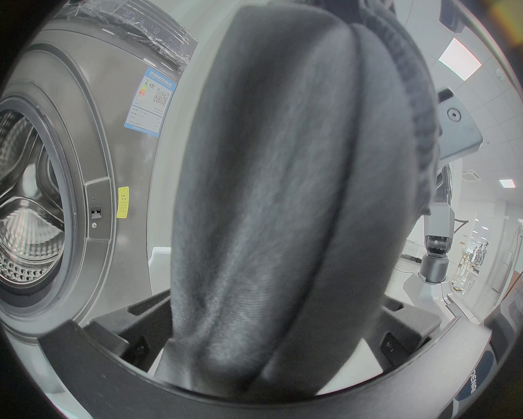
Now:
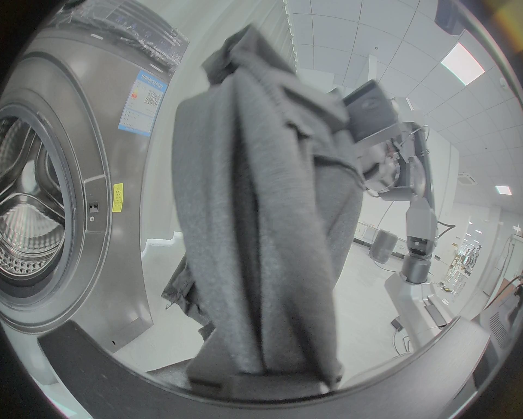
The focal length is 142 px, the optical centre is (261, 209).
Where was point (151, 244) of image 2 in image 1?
[157, 252]
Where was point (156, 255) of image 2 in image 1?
[162, 263]
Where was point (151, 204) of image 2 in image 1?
[157, 211]
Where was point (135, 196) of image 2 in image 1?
[141, 201]
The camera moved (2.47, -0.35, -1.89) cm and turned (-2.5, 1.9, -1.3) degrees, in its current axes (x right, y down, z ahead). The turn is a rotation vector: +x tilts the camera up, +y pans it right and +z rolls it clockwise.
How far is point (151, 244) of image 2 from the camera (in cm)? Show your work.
Match in image 1: (157, 252)
Lens distortion: too large to triangulate
Depth ≈ 77.1 cm
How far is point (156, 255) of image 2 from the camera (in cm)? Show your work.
Match in image 1: (162, 263)
Lens distortion: too large to triangulate
Depth ≈ 70.5 cm
